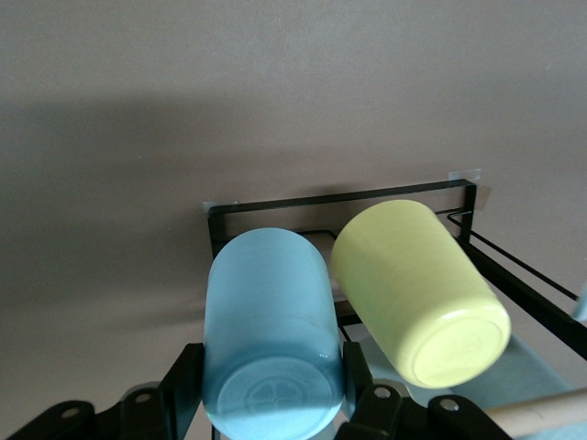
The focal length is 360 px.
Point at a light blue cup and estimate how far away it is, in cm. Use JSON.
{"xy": [273, 378], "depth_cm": 12.8}
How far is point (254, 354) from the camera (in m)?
0.127
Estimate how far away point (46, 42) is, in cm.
21.9
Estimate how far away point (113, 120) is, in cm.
24.4
